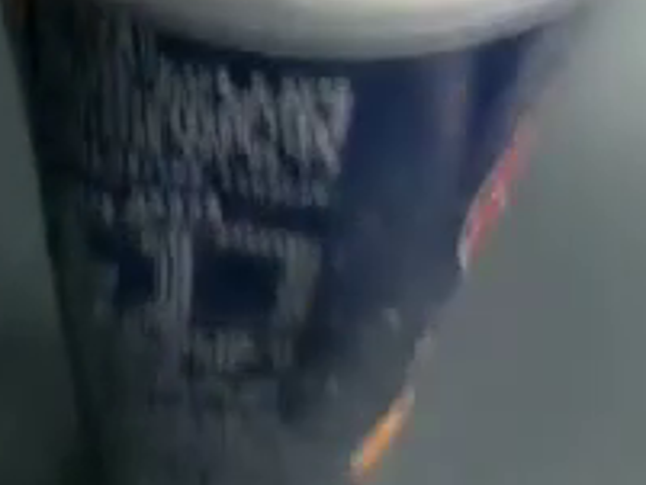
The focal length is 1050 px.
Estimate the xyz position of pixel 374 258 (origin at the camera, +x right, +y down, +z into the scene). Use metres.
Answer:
(0.005, 0.002, 0.117)

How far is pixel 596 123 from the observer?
33.6 centimetres

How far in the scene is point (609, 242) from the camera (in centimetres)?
31.4

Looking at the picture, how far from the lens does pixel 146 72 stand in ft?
0.297

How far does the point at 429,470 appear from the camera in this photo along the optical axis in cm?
27.4

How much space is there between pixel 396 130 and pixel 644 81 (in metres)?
0.272

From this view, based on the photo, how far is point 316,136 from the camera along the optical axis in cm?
9.6

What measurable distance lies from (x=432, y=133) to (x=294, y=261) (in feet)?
0.075

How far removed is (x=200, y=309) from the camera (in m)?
0.122

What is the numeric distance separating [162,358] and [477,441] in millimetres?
159

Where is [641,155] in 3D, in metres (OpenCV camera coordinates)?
(0.097, -0.027, 0.331)

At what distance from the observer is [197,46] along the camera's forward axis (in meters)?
0.086

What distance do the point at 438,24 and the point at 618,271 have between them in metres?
0.237

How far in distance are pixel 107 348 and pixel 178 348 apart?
0.58 inches

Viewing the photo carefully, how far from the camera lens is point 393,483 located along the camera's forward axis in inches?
10.69

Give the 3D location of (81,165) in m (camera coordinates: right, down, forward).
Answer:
(-0.025, -0.008, 0.108)

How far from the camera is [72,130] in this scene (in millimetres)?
104

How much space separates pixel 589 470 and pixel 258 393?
160 millimetres
